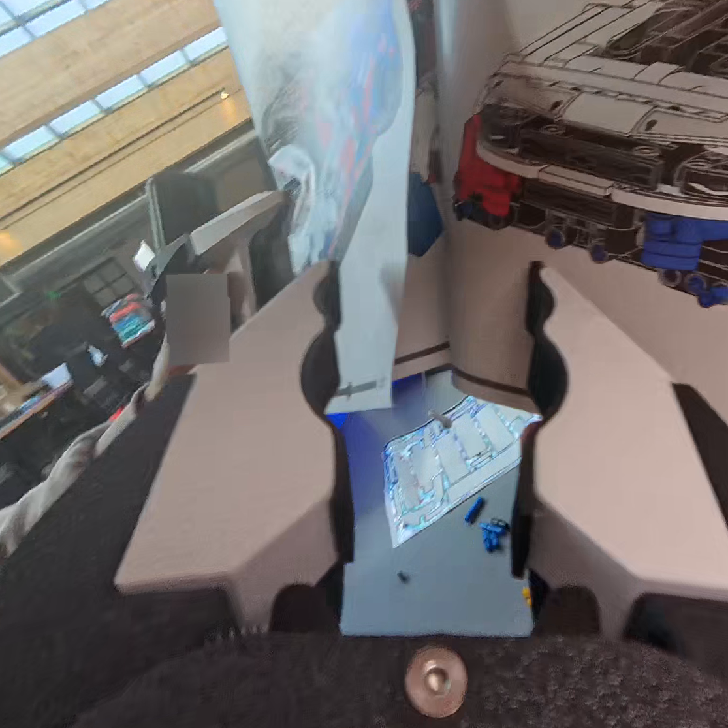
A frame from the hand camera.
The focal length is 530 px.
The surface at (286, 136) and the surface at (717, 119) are 0.169 metres apart.
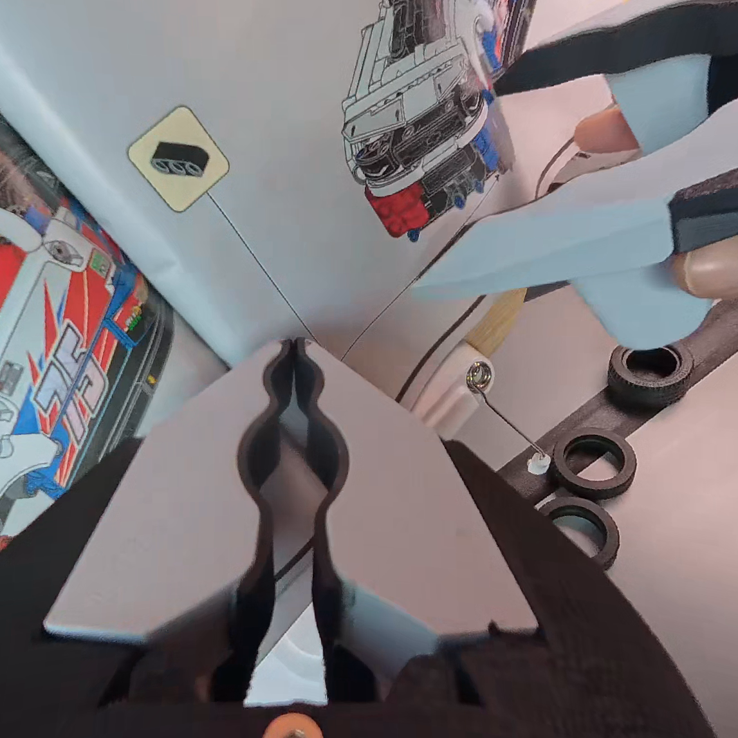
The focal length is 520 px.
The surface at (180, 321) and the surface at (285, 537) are 0.071 metres apart.
